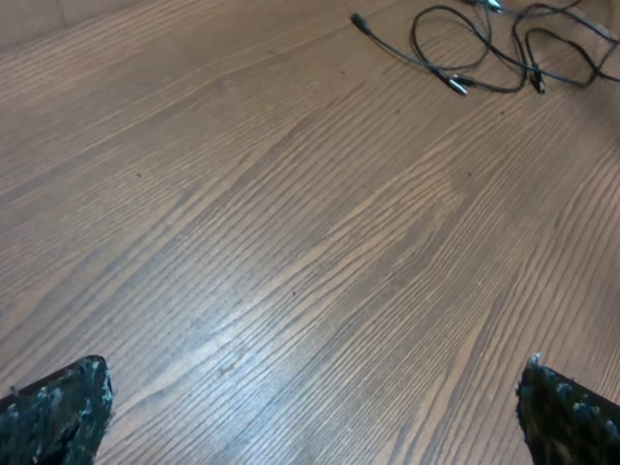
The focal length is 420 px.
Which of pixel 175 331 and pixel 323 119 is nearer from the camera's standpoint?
pixel 175 331

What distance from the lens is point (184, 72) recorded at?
0.478 metres

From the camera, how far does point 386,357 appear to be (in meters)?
0.363

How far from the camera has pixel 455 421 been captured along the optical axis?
347 millimetres

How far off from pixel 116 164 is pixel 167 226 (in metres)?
0.083

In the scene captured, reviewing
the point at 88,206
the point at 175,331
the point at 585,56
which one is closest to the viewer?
the point at 175,331

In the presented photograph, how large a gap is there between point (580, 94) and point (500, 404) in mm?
500

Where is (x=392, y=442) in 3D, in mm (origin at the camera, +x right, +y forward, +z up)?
(65, 330, -167)

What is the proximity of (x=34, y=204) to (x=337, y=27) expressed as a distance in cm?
43.0

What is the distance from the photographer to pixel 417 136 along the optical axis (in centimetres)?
50.2

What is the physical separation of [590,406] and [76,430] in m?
0.097

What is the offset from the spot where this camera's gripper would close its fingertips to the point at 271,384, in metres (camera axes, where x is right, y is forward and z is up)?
(-0.032, 0.239, -0.087)

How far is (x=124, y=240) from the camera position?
368 mm

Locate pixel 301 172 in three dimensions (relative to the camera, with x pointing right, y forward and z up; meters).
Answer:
(-0.009, 0.442, 0.063)

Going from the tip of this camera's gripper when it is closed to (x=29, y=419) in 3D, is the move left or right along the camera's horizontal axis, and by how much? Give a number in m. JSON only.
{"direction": "left", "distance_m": 0.048}

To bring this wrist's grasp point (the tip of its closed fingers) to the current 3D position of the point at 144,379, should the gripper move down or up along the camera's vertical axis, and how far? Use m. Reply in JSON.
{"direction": "down", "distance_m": 0.077}

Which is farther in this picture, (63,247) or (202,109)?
(202,109)

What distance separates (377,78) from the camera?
1.767 ft

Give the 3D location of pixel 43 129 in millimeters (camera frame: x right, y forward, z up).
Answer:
(-256, 407, 99)

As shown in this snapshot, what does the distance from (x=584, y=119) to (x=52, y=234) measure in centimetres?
67.2

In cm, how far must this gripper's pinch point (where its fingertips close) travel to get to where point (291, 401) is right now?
25.6

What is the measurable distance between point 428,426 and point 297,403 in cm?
11.0

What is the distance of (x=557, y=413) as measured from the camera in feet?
0.263

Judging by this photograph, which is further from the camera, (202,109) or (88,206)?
(202,109)

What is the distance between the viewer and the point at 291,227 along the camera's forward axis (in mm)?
407

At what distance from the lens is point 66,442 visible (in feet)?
0.270

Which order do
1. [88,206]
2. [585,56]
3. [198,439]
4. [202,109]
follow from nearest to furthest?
[198,439] → [88,206] → [202,109] → [585,56]
